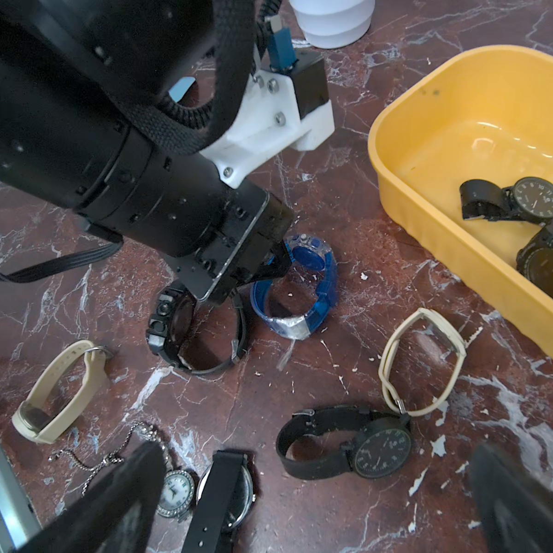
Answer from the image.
> Work out which of the black watch at (532,200) and the black-strapped watch at (375,454) is closer to the camera.
A. the black-strapped watch
B. the black watch
A.
> What is the length of the black-strapped watch at (375,454) at its widest or tallest, whichever is longer?
A. 9 cm
B. 2 cm
C. 4 cm
A.
